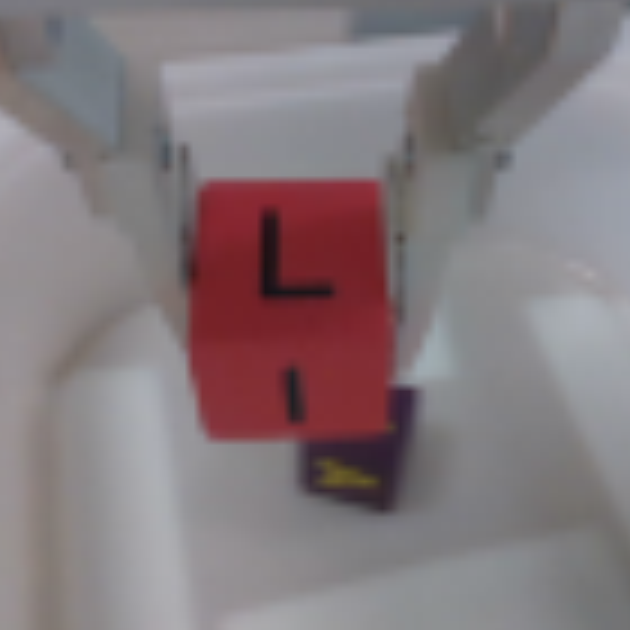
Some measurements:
The pink block at pixel column 355, row 463 lies at a distance from the box floor at pixel column 544, row 571 of about 3.0 inches.
Pixel column 337, row 463 lies at a distance from pixel column 418, row 580 of about 1.9 inches.
Pixel column 427, row 616 lies at a distance from pixel column 31, row 391 of about 6.6 inches.
Pixel column 436, row 400 lies at a distance from pixel column 508, row 238 of about 3.7 inches.
The camera's distance to the pink block at pixel column 355, row 463 comes out to 12.5 inches.
When pixel column 427, row 616 and pixel column 508, row 238 are compared by camera distance, the farther is pixel column 508, row 238.
The distance from the camera to the box floor at pixel column 544, row 571 is 12.9 inches.
